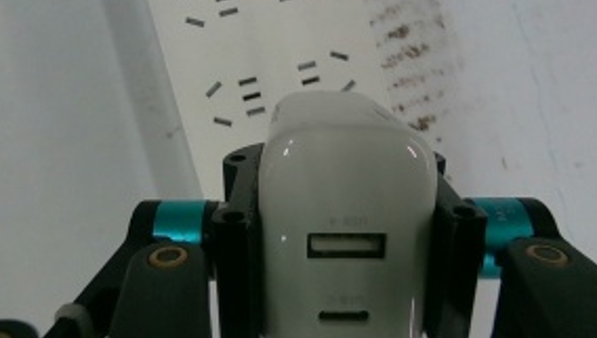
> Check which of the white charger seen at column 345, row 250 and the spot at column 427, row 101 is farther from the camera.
The spot at column 427, row 101, by depth.
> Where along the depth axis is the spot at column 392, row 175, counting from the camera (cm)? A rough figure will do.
Depth: 8 cm.
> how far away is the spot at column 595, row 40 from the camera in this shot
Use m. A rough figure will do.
It's about 0.23 m away.
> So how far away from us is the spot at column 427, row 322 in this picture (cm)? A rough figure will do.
9 cm.
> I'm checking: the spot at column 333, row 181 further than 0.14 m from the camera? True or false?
False.
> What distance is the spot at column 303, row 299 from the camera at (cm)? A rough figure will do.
The camera is 8 cm from the spot at column 303, row 299.
